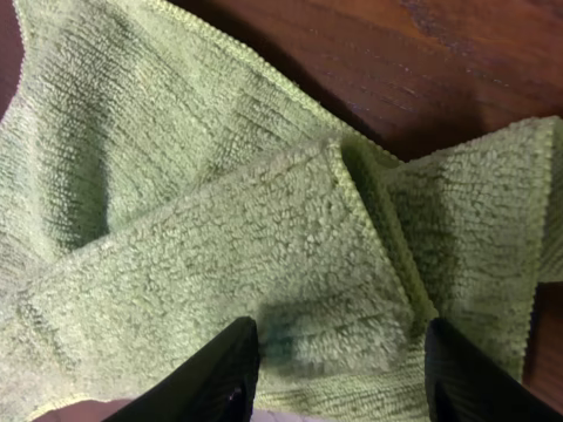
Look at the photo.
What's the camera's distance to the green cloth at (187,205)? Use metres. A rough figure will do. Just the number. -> 0.11
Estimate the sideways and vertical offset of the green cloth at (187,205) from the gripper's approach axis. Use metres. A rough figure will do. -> 0.04 left, then 0.03 up
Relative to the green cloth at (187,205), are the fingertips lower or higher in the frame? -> lower
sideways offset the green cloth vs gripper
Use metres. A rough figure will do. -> 0.04 left
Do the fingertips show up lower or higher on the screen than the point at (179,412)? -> higher
